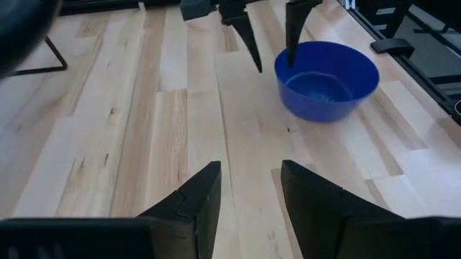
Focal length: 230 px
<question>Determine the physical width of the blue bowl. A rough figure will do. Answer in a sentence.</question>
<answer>To grasp the blue bowl, the gripper must open about 12 centimetres.</answer>
